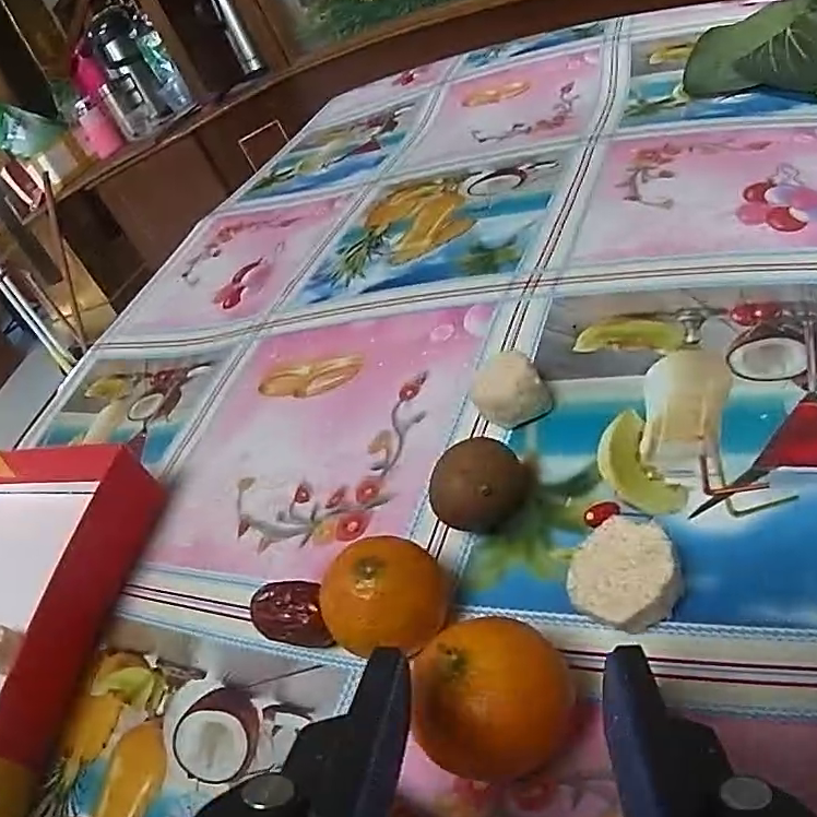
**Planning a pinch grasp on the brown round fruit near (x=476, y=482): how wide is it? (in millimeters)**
Looks like 26 mm.

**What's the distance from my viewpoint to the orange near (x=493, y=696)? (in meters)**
It's 0.123 m away.

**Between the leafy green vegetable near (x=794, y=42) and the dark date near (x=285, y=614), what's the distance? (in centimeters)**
roughly 36.8 cm

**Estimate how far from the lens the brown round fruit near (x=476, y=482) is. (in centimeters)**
Depth: 17.3 cm.

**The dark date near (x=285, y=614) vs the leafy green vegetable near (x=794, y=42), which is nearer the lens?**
The dark date is closer.

